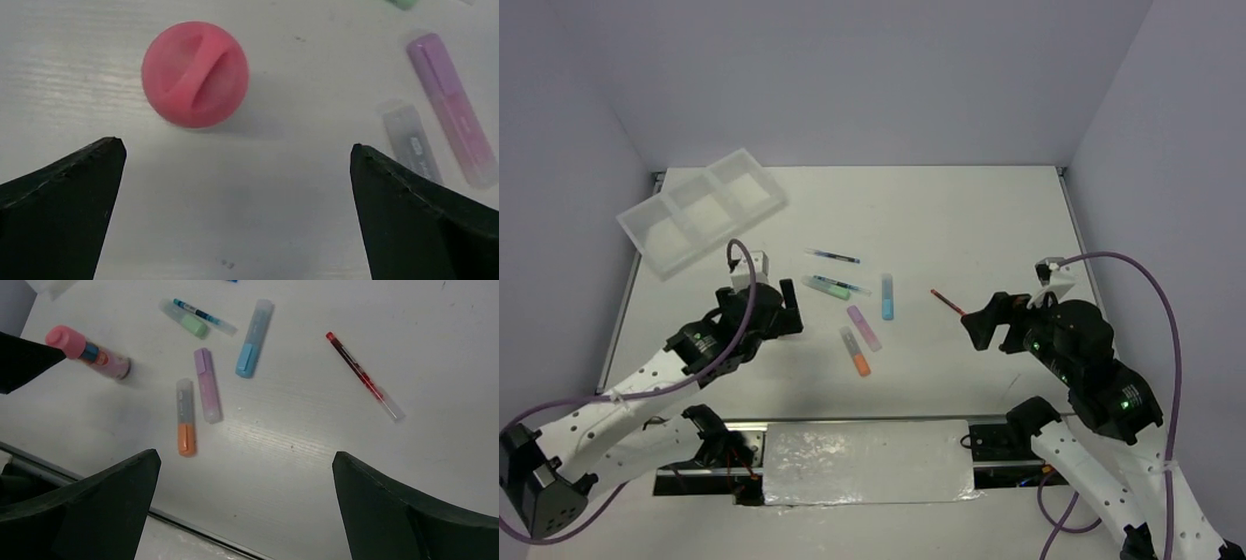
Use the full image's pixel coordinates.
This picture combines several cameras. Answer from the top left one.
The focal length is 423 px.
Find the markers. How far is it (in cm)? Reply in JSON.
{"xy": [453, 109], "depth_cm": 30.7}
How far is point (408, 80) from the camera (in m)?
0.304
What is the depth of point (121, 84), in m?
0.275
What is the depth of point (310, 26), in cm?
29.5
